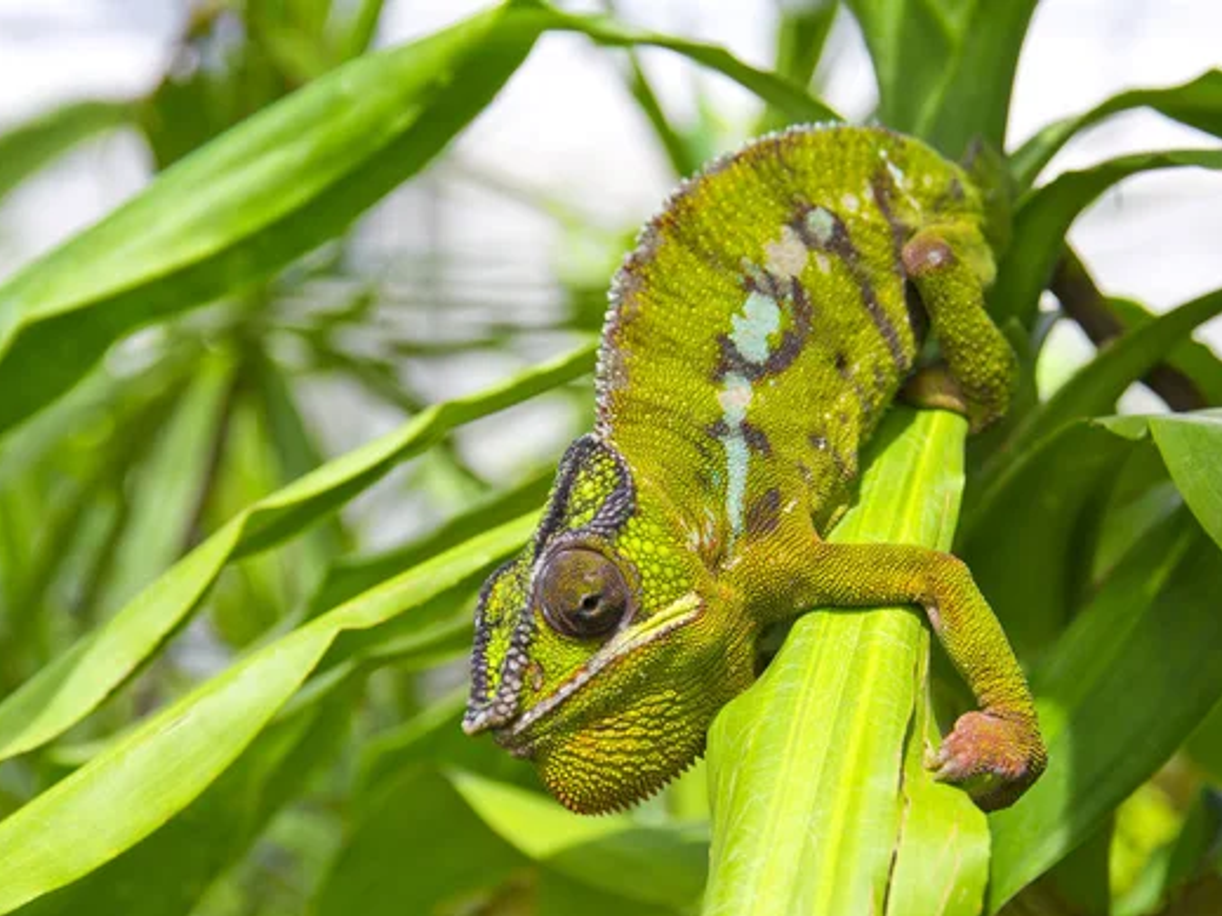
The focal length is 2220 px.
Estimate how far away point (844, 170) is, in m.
0.384
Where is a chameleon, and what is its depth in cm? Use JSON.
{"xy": [752, 465], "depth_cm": 34.8}
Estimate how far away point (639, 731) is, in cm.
32.5
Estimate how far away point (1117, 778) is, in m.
0.311
